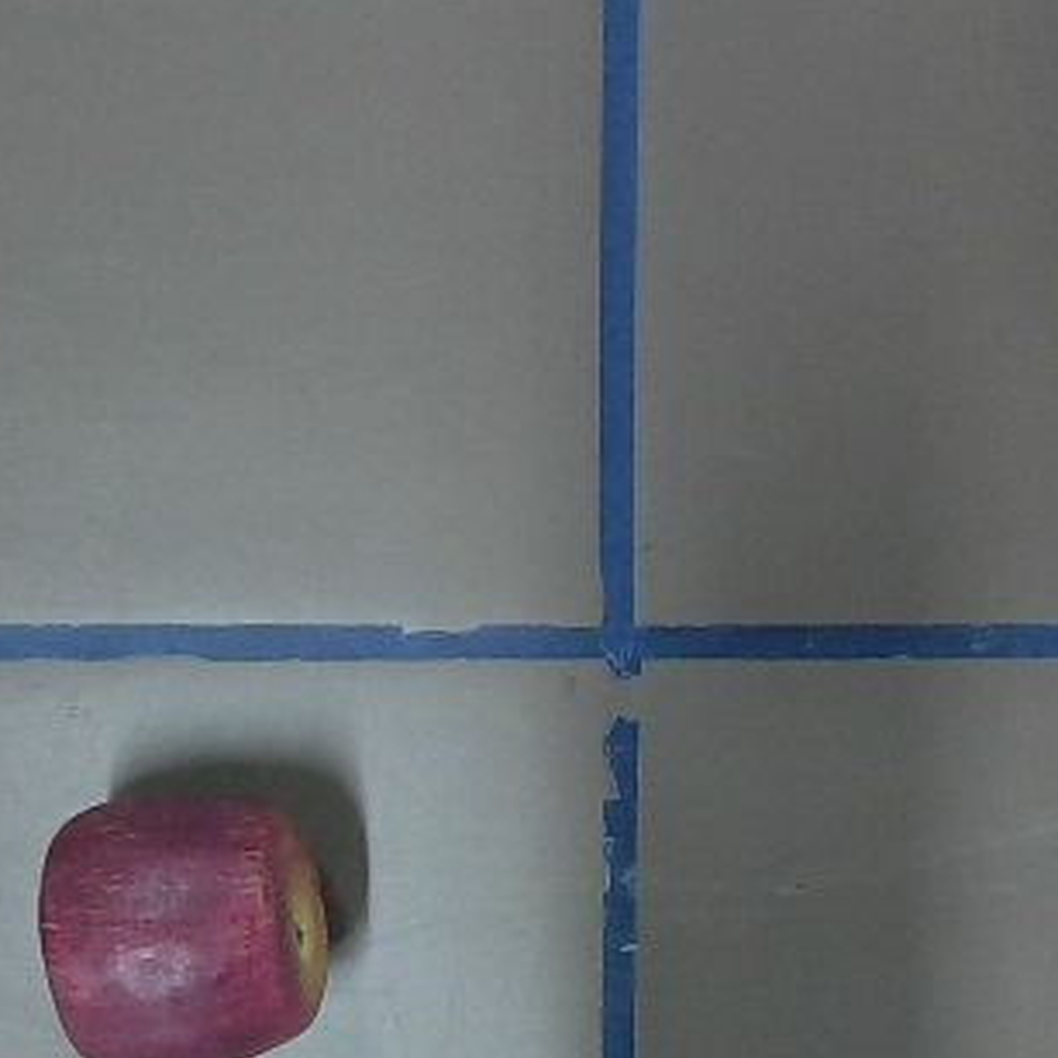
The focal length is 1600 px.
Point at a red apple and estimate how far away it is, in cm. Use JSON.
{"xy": [180, 904], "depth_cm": 40.9}
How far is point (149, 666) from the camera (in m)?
0.464
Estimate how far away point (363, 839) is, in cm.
47.2
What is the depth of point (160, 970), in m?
0.408
